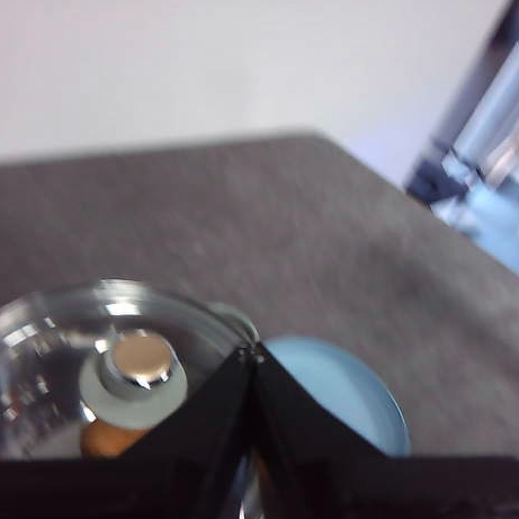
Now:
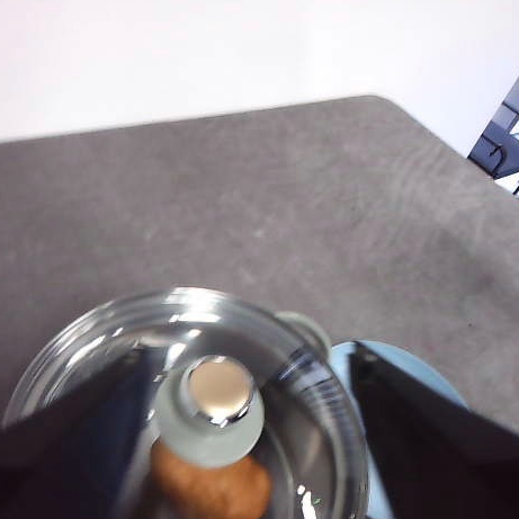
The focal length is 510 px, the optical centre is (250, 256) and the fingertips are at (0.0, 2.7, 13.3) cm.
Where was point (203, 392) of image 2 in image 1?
[127, 361]
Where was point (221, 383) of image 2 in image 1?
[144, 353]
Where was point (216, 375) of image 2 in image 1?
[139, 346]
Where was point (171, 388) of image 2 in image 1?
[97, 362]
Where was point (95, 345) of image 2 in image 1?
[23, 333]
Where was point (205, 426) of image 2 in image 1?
[131, 393]
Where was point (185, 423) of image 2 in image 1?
[112, 394]
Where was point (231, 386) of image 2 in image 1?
[153, 355]
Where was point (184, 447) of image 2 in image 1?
[111, 414]
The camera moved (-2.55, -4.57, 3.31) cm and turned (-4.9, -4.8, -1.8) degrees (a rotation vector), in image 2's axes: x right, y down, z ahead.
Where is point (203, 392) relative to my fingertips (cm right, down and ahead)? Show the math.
Match in image 1: (127, 361)
Lens distortion: small
Without the rotation = (127, 361) rotated by (4.9, 4.8, 1.8) degrees = (170, 312)
Disparity in y = 312 - 392 = -80 px
Pixels from centre = 312 - 256 = 56 px
Depth = (focal length * move down - pixels from centre * move ahead) / disparity = (510 * (-4.57) - 56 * 3.31) / (-80) = (-2330.7 - 185.36) / (-80) = -2516.06 / (-80) = 31.5 cm
Right of the camera = (x - centre x) * depth / focal length = (203 - 250) * 31.5 / 510 = -2.9 cm
Down from the camera = (y - centre y) * depth / focal length = (392 - 256) * 31.5 / 510 = 8.4 cm
From the fingertips = (right, down, depth) - fingertips = (-2.9, 8.4, 31.5) - (0.0, 2.7, 13.3) = (-2.9, 5.7, 18.2) cm
Between the fingers? no
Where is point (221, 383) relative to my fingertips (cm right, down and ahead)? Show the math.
Match in image 1: (144, 353)
Lens distortion: small
Without the rotation = (144, 353) rotated by (4.9, 4.8, 1.8) degrees = (187, 305)
Disparity in y = 305 - 383 = -78 px
Pixels from centre = 305 - 256 = 49 px
Depth = (focal length * move down - pixels from centre * move ahead) / disparity = (510 * (-4.57) - 49 * 3.31) / (-78) = (-2330.7 - 162.19) / (-78) = -2492.89 / (-78) = 32.0 cm
Right of the camera = (x - centre x) * depth / focal length = (221 - 250) * 32.0 / 510 = -1.8 cm
Down from the camera = (y - centre y) * depth / focal length = (383 - 256) * 32.0 / 510 = 8.0 cm
From the fingertips = (right, down, depth) - fingertips = (-1.8, 8.0, 32.0) - (0.0, 2.7, 13.3) = (-1.8, 5.3, 18.7) cm
Between the fingers? no
